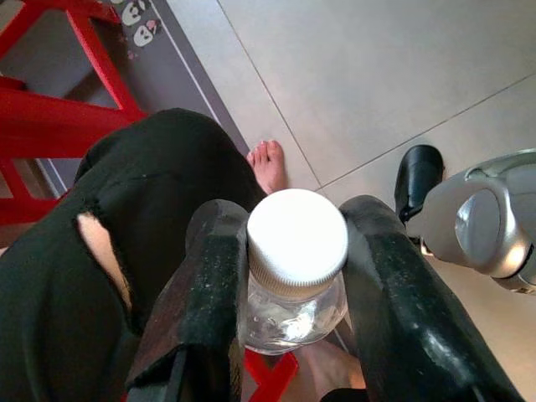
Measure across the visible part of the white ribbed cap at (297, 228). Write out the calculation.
Physical size ≈ 2.9 cm
Opposite edges: (297, 189), (297, 297)
Apparent size = 297 - 189 = 108 px
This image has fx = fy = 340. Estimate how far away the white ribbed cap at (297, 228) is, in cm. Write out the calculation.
Distance = focal length · physical size / apparent size = 340 · 2.9 / 108 = 9.1 cm
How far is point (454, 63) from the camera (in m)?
0.571
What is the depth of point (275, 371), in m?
0.653
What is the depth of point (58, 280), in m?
0.167
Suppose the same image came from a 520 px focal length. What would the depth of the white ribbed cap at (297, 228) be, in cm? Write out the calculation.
Distance = focal length · physical size / apparent size = 520 · 2.9 / 108 = 14.0 cm
